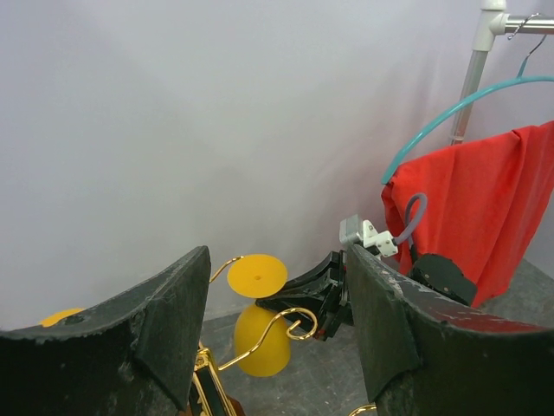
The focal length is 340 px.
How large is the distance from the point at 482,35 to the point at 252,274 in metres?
0.449

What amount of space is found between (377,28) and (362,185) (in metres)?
0.263

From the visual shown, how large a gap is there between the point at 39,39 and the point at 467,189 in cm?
59.5

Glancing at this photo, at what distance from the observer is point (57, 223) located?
1.696ft

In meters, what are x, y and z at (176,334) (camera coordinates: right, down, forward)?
(-0.031, 0.038, 0.099)

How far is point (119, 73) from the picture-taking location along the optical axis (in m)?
0.431

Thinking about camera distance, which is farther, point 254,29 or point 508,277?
point 508,277

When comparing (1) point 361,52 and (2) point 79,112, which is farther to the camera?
(1) point 361,52

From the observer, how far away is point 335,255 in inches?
16.14

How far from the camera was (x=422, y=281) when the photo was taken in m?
0.348

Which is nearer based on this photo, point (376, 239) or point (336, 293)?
point (376, 239)

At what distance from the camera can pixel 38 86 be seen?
0.417 meters

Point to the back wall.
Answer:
(173, 130)

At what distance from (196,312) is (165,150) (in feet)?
1.380

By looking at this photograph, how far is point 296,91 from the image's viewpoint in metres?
0.507

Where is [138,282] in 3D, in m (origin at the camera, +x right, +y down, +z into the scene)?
(-0.261, 0.137, 0.608)

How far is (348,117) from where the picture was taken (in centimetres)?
55.4

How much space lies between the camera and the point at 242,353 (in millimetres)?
458
